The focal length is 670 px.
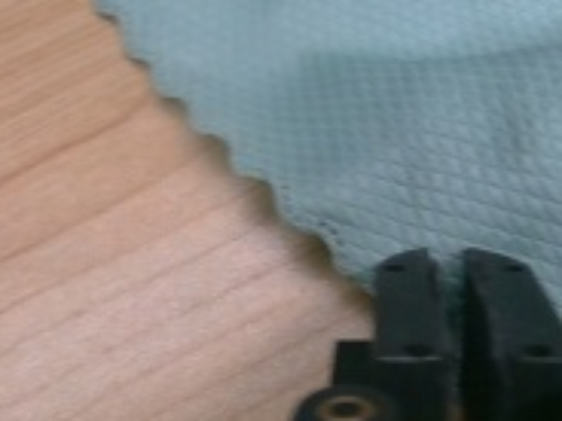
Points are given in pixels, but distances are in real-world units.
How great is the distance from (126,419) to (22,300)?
0.028m

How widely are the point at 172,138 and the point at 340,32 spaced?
3.7cm

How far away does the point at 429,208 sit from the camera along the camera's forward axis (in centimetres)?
10.1

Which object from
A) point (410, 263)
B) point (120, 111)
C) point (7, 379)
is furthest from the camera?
point (120, 111)

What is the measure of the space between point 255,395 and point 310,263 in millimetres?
24

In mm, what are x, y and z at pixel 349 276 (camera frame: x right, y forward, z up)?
(11, 104, -10)

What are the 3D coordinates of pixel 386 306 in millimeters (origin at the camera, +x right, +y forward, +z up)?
(13, 82, -12)

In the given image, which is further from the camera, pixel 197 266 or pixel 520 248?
pixel 197 266

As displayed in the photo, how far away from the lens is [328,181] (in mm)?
106

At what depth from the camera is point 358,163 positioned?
10.7 centimetres

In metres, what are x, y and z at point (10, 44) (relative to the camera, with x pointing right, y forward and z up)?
(-0.053, 0.145, 0.033)

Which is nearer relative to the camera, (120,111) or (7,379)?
(7,379)

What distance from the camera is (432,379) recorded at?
70 mm

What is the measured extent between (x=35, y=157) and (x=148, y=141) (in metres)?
0.021

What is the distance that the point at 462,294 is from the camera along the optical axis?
0.095 metres

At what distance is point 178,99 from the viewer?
13.5cm

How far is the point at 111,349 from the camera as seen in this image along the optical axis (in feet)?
0.378

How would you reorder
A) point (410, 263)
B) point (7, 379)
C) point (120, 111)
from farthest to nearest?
point (120, 111) → point (7, 379) → point (410, 263)

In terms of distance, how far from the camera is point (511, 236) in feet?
0.319

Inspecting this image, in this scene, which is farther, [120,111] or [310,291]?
[120,111]

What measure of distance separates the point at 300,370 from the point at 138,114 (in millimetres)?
59

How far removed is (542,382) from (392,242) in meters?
0.036

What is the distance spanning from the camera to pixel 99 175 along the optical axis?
13.0 centimetres
